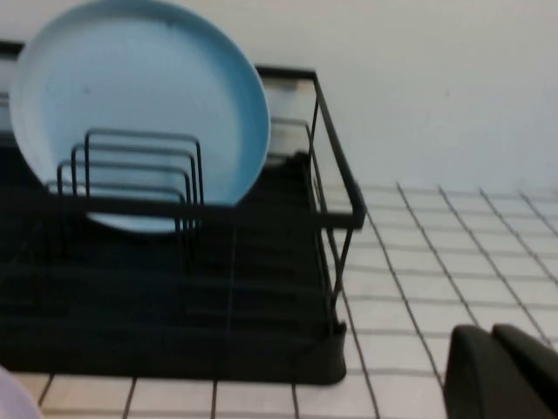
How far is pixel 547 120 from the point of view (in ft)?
1.950

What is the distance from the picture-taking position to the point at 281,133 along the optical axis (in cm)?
60.7

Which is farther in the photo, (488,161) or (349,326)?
(488,161)

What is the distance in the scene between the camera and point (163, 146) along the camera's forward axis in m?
0.428

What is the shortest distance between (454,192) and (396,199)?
0.264ft

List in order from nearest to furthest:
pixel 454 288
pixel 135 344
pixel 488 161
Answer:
1. pixel 135 344
2. pixel 454 288
3. pixel 488 161

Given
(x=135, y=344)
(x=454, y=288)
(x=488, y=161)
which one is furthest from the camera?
(x=488, y=161)

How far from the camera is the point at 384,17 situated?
52.7 centimetres

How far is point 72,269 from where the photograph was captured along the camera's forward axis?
422 mm

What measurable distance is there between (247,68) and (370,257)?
0.210m

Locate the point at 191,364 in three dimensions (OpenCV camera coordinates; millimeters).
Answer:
(-54, 99, 353)

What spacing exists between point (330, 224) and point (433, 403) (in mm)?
160

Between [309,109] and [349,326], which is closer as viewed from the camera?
[349,326]

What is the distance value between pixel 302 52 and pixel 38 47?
259 millimetres

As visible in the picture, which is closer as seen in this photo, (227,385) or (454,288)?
(227,385)

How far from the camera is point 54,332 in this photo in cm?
34.6

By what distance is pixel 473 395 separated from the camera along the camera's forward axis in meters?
0.092

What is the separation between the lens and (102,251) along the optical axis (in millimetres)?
441

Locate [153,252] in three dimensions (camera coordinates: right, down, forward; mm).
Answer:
(-100, 32, 448)

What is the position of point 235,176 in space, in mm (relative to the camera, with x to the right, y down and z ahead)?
(-29, -31, 425)

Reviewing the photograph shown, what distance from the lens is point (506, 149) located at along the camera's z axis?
2.015 ft

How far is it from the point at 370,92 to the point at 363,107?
0.059 feet

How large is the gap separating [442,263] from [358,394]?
19.1 cm
